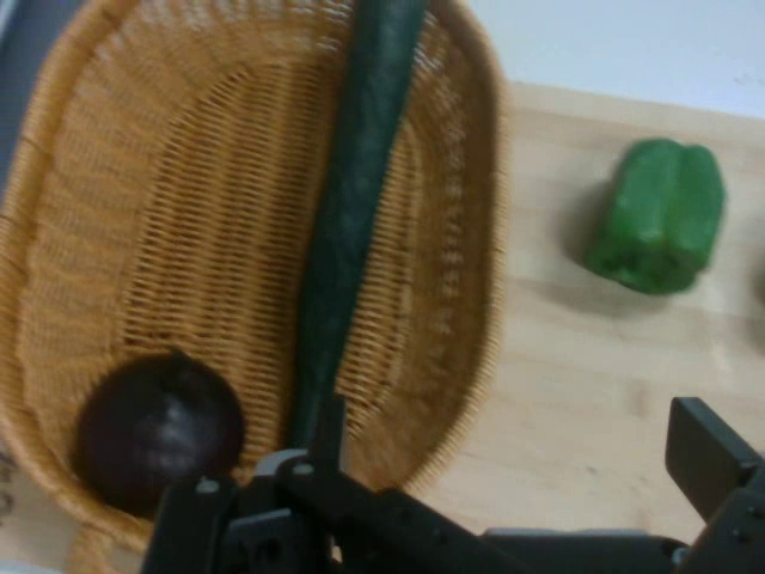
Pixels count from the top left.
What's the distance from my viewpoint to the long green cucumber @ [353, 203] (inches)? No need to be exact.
15 in
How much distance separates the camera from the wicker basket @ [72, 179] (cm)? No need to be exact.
42 cm
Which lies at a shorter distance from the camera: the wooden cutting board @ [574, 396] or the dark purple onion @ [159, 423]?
the dark purple onion
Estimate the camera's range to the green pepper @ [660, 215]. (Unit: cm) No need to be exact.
39 cm
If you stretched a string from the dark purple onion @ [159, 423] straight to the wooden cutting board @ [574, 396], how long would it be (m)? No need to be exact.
0.23 m
